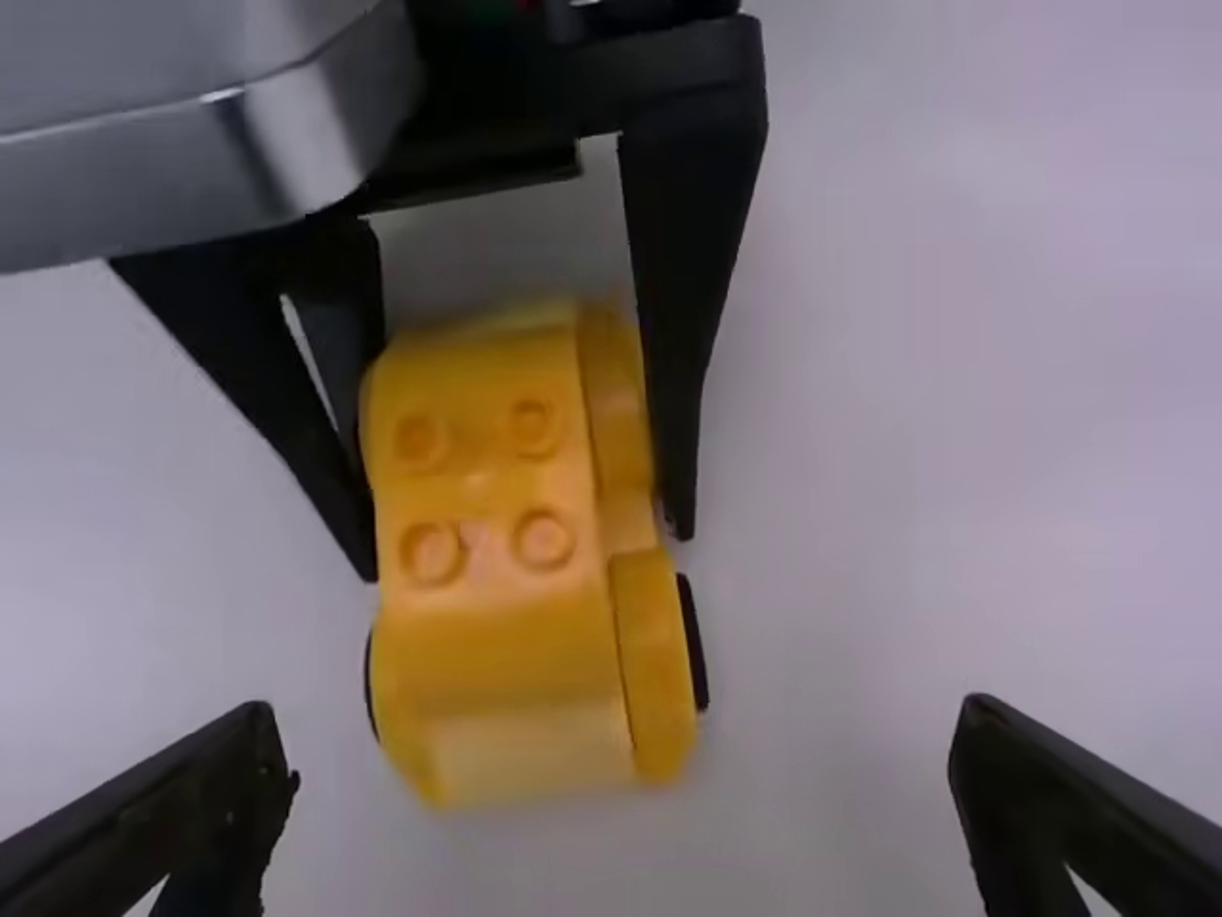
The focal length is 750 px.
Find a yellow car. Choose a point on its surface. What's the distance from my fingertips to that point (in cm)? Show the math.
Where the fingertips would meet: pixel (618, 742), depth ~ 9.5 cm
Yellow car: pixel (510, 631), depth ~ 11.0 cm
Forward = object depth - fingertip depth = 11.0 - 9.5 = 1.5 cm
Right of the fingertips ~ -1.6 cm
Down from the fingertips ~ -1.1 cm
Straight-line distance = sqrt(forward**2 + right**2 + down**2) = sqrt(1.5**2 + (-1.6)**2 + (-1.1)**2) = 2.5 cm
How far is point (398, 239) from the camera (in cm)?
18.8
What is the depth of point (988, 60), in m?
0.20
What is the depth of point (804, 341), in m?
0.18
